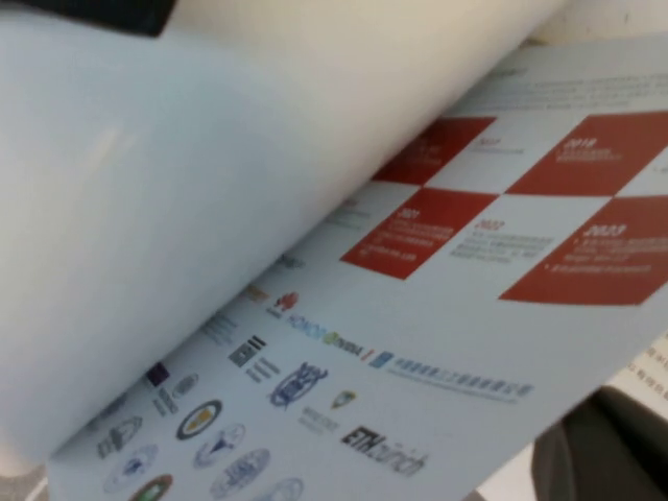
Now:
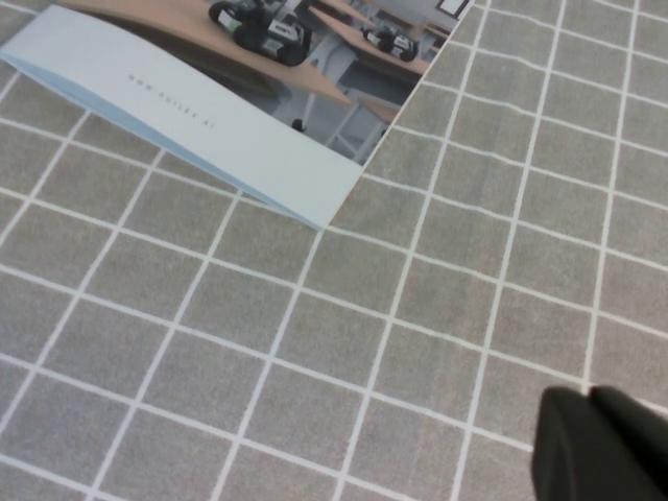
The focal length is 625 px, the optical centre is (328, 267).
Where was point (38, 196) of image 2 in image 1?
out of view
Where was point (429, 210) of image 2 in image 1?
out of view
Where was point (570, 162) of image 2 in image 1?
out of view
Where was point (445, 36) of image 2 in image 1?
out of view
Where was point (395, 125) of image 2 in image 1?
out of view
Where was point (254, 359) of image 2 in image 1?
out of view
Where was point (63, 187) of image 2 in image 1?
out of view
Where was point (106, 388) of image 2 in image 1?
out of view
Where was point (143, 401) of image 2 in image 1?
out of view
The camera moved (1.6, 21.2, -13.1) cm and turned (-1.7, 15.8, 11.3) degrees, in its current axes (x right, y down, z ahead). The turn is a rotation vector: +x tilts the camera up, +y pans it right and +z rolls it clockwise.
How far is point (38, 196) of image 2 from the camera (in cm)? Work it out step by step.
Match in image 1: out of view, so can't triangulate
Depth ≈ 32.7 cm
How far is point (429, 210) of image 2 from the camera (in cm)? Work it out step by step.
Match in image 1: out of view, so can't triangulate
Depth ≈ 34.2 cm
